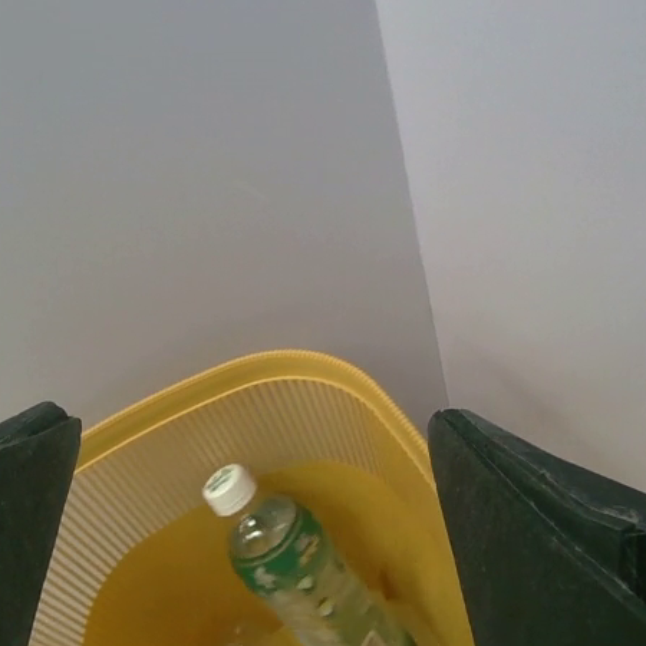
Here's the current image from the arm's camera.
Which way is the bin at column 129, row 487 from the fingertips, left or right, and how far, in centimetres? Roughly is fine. About 8 centimetres left, I think.
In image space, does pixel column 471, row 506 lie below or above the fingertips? Pixel column 471, row 506 appears below the fingertips in the shot.
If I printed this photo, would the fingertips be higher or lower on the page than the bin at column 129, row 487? The fingertips are higher in the photo.
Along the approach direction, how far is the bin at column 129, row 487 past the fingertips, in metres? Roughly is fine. Close to 0.09 metres.
